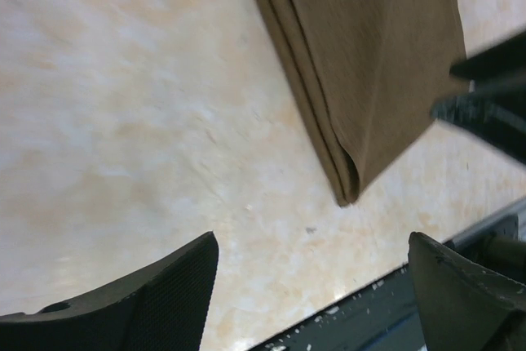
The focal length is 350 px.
Operator: In a straight line, how far is the cloth near (369, 51) from the fingertips? [mm] No need to be exact. Answer in a sentence.
Robot: It's 232 mm.
